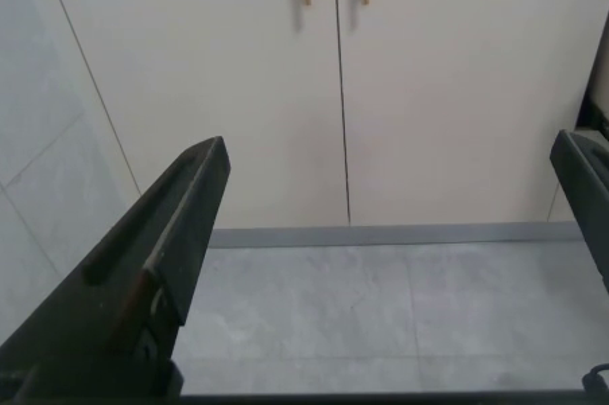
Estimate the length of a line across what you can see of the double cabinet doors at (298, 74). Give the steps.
Physical span ≈ 80.5 cm
Endpoints: (93, 74), (588, 74)
Apparent span = 588 - 93 = 495 px
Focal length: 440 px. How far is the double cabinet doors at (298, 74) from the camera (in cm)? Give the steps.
Depth = focal length · physical span / apparent span = 440 · 80.5 / 495 = 71.6 cm
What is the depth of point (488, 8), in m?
0.650
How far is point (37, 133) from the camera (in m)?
0.639
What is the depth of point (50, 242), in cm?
66.3
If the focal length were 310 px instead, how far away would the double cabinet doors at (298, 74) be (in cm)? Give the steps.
Depth = focal length · physical span / apparent span = 310 · 80.5 / 495 = 50.4 cm
